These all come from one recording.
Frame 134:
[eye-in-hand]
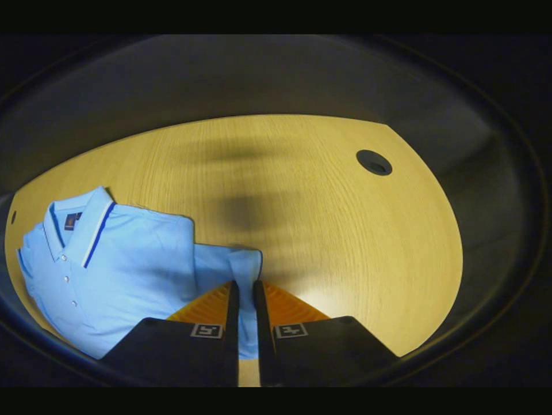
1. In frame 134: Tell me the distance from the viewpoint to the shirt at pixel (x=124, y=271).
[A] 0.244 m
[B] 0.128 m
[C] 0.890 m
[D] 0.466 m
B
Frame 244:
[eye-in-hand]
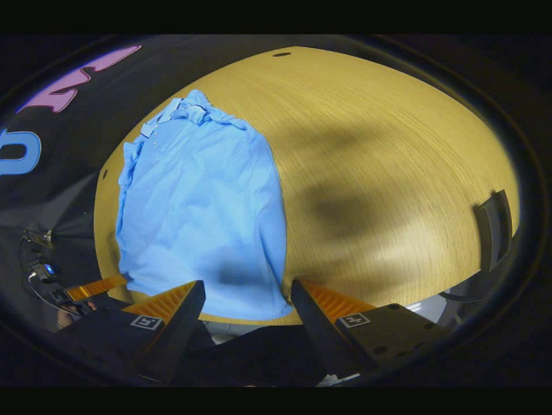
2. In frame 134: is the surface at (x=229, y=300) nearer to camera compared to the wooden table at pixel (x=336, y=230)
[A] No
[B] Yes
B
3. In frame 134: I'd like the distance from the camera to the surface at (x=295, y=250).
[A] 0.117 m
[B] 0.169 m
B
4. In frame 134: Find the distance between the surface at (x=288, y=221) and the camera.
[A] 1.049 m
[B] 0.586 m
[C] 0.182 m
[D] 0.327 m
C
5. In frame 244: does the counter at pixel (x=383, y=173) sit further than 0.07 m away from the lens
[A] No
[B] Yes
B
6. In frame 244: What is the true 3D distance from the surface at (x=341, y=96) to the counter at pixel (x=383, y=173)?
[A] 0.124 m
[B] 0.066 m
A
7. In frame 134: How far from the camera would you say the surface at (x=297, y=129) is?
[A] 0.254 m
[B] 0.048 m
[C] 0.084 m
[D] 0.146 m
A
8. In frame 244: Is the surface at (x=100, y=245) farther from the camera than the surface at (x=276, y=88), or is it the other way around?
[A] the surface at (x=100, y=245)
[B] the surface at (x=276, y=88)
A
